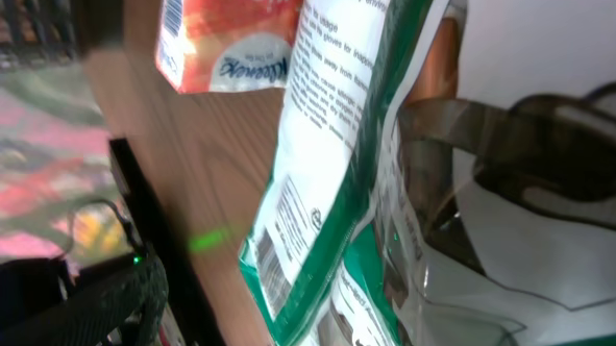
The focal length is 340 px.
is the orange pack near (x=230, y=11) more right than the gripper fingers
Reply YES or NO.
NO
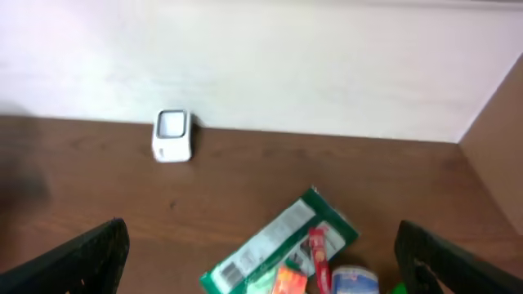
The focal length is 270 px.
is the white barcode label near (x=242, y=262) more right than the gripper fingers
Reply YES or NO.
NO
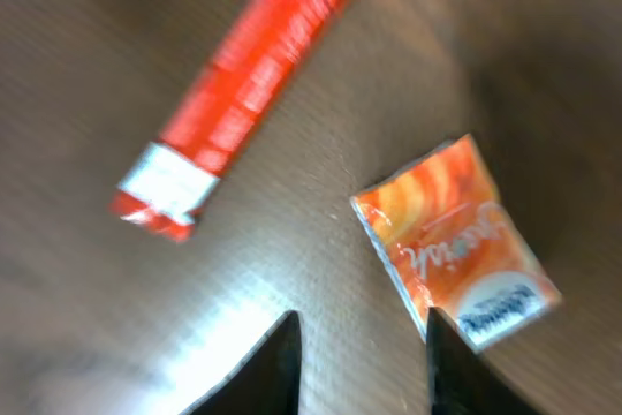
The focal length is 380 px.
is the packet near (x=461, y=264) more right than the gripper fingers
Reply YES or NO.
YES
